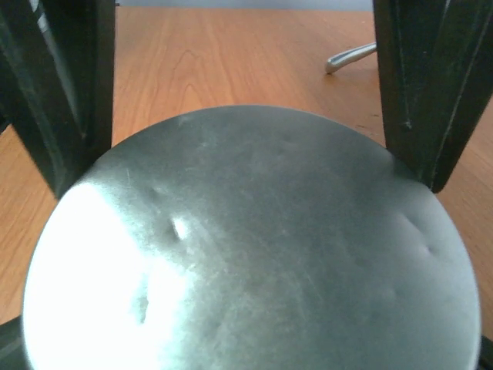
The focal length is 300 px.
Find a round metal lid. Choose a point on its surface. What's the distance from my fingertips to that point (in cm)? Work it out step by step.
Where the fingertips would meet: pixel (250, 291), depth ≈ 9.5 cm
Round metal lid: pixel (239, 238), depth ≈ 5.6 cm
Forward = object depth − fingertip depth = 5.6 − 9.5 = -3.9 cm
Right of the fingertips ≈ -0.2 cm
Down from the fingertips ≈ -2.4 cm
Straight-line distance = √(forward² + right² + down²) = √((-3.9)² + (-0.2)² + (-2.4)²) = 4.6 cm
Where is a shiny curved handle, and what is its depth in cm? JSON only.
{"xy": [357, 54], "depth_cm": 28.4}
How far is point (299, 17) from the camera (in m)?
0.451
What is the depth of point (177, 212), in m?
0.060
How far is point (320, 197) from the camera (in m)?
0.063
